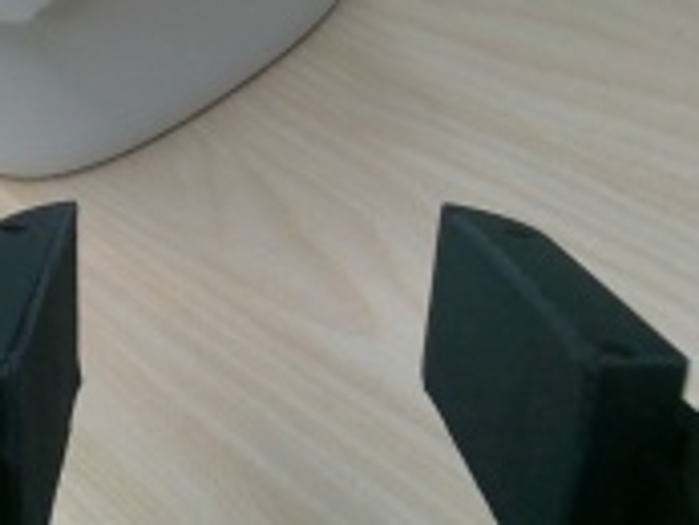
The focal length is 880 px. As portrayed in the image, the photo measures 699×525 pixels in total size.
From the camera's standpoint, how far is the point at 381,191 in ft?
0.891

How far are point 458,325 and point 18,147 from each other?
20.0 centimetres

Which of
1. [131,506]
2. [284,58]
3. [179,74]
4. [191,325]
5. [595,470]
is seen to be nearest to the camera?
[595,470]

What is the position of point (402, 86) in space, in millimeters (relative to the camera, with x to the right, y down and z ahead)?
(16, -58, 295)

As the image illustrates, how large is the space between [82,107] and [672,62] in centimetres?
18.6

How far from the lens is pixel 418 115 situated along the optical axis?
289mm

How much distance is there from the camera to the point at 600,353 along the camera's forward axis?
0.252ft

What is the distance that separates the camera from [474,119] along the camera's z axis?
287mm

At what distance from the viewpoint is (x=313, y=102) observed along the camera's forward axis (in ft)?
0.959

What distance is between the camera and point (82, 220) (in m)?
0.267

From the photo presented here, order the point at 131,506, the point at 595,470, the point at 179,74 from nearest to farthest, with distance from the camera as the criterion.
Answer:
the point at 595,470 < the point at 131,506 < the point at 179,74

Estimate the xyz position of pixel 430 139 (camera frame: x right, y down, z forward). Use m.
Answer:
(0.024, -0.039, 0.283)

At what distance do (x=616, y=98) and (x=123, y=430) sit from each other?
0.592 feet

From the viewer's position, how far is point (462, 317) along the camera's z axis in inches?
3.93

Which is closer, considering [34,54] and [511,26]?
[34,54]

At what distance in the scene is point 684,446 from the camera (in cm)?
7.8

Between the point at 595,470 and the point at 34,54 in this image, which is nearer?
the point at 595,470

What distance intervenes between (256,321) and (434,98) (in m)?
0.098

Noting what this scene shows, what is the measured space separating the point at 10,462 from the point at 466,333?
0.050 metres

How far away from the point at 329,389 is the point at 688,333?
0.092 meters

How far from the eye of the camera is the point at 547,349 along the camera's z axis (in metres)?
0.082

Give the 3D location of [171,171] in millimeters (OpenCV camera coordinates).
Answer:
(-57, -29, 277)

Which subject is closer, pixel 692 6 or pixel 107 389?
pixel 107 389
